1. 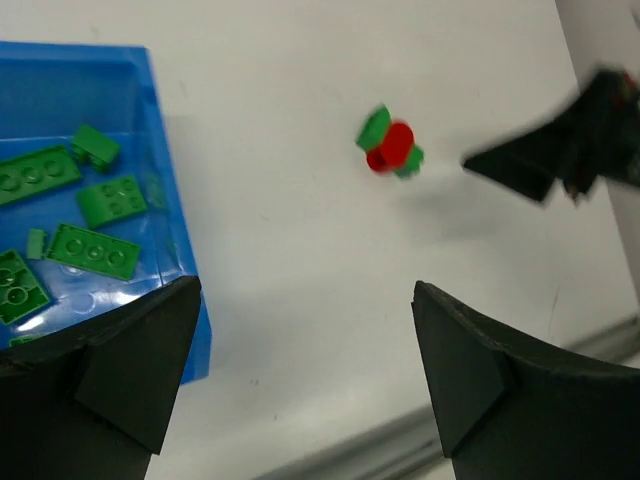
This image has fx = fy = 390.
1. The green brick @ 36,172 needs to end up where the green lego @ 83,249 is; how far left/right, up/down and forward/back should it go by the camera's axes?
Right by 3.2 centimeters, down by 6.1 centimeters, forward by 0.9 centimeters.
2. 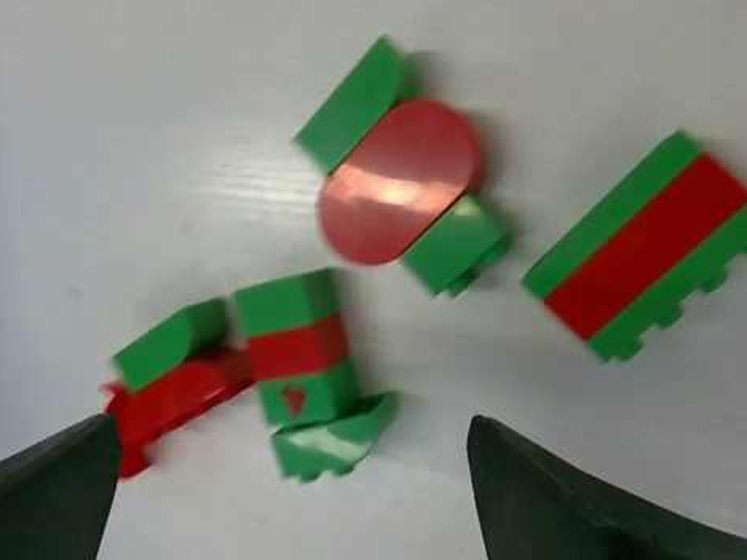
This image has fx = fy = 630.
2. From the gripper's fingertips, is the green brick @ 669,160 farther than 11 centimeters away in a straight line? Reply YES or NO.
YES.
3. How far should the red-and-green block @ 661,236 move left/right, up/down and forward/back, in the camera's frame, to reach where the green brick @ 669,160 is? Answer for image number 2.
Right by 0.0 centimeters, up by 2.2 centimeters, back by 0.4 centimeters.
